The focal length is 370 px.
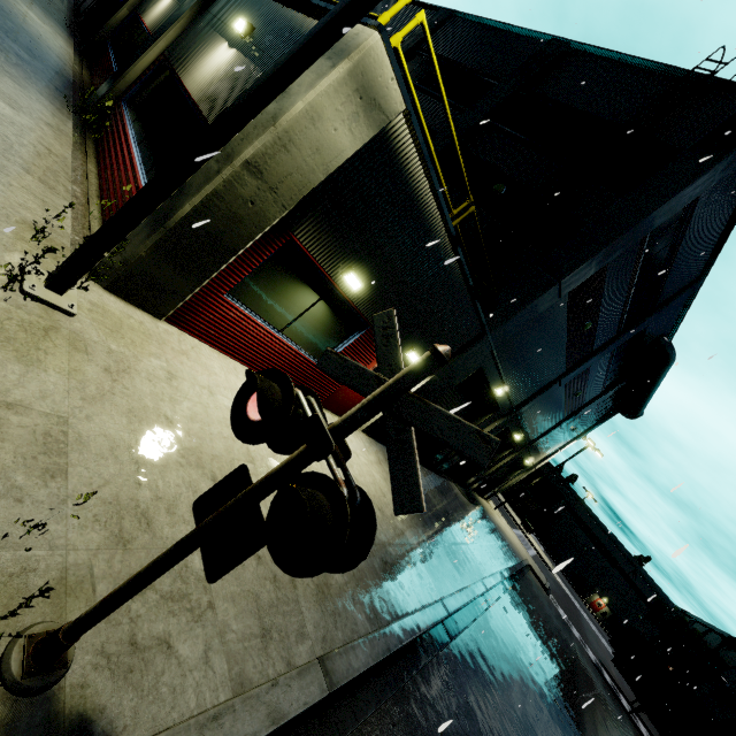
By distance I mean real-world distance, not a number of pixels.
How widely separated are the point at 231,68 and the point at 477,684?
1298 centimetres

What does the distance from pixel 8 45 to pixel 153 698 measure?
12379mm

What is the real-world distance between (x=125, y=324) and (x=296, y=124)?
137 inches

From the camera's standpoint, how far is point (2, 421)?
2879 mm

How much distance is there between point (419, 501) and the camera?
1.63 m

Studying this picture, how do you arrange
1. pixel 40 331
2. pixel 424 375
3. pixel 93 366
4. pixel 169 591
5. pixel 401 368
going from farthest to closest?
pixel 93 366 → pixel 40 331 → pixel 169 591 → pixel 401 368 → pixel 424 375

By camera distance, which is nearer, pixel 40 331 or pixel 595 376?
pixel 40 331

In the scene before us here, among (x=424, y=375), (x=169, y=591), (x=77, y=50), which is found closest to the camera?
(x=424, y=375)

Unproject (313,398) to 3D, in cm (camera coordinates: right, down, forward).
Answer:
(-31, 17, 210)

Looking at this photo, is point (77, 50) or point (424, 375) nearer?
point (424, 375)

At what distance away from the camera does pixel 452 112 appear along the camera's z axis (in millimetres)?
15977

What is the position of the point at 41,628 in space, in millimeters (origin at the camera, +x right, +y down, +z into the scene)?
(-1945, 1554, 2195)

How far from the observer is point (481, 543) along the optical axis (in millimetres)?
16641

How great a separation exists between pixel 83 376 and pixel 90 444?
86cm

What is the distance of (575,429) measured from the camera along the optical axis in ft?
89.5

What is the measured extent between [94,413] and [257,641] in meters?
2.72

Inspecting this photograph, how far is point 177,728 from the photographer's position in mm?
2518

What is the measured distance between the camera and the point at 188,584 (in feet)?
10.8

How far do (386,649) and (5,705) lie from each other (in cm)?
445

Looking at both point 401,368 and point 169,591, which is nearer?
point 401,368

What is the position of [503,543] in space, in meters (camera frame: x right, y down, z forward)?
(8.39, 10.89, 22.86)

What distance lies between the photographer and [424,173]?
6.33 metres

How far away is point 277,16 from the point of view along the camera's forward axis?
679cm
